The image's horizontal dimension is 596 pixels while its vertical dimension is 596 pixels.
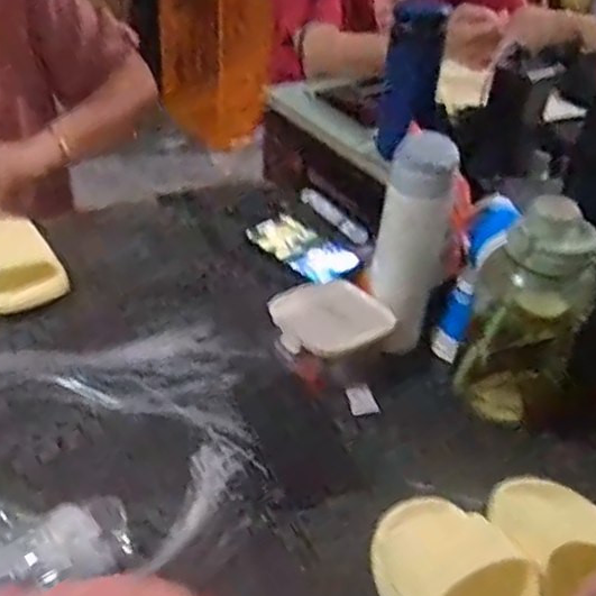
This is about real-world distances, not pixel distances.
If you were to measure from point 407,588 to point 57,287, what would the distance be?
1.846ft

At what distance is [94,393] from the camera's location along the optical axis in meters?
0.754

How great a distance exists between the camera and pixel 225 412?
0.739 m

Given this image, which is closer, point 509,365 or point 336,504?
point 336,504

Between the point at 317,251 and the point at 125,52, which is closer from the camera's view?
the point at 317,251

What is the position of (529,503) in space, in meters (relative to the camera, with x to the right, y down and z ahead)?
(0.199, 0.179, 0.661)

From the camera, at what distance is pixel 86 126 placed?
1120 millimetres

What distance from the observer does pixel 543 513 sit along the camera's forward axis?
0.653 metres

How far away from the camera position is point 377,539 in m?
0.606

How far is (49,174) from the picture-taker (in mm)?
1070

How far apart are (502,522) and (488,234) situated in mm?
300

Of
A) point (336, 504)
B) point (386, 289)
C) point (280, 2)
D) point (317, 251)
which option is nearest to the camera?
point (336, 504)

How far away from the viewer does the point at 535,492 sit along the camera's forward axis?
66.5cm

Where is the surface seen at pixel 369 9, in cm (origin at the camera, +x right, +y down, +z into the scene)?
(12.1, -50.3, 143.7)

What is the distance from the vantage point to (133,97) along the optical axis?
1152 mm

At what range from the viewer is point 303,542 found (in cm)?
62.1

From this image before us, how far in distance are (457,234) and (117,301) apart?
397mm

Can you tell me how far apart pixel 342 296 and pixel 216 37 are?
7.183 ft

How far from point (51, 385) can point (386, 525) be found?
14.62 inches

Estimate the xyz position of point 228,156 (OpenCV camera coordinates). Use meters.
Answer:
(-0.255, -0.495, 2.777)

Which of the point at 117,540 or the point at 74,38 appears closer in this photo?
the point at 117,540

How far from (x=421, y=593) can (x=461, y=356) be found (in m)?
0.291

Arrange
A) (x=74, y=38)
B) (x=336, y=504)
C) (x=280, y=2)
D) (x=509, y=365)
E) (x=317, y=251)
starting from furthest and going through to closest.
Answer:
(x=280, y=2), (x=74, y=38), (x=317, y=251), (x=509, y=365), (x=336, y=504)
